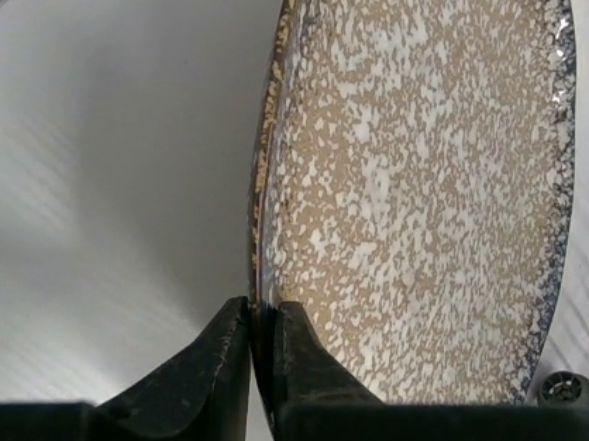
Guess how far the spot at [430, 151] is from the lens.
8.2 in.
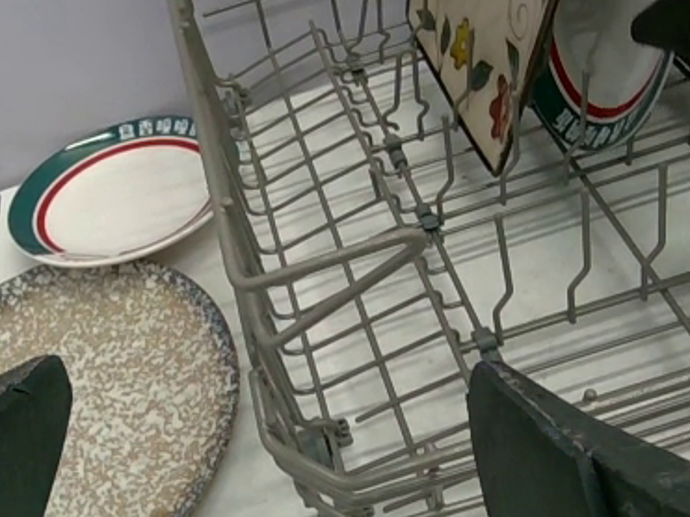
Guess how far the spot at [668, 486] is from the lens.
3.2 in.
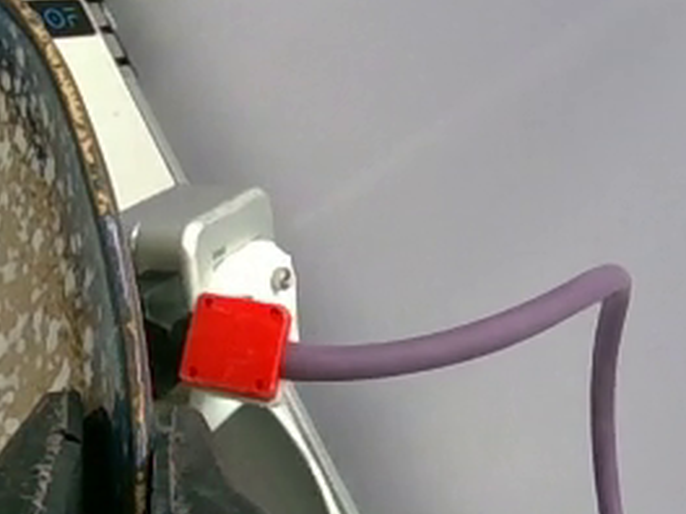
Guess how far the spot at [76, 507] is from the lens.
3.8 in.
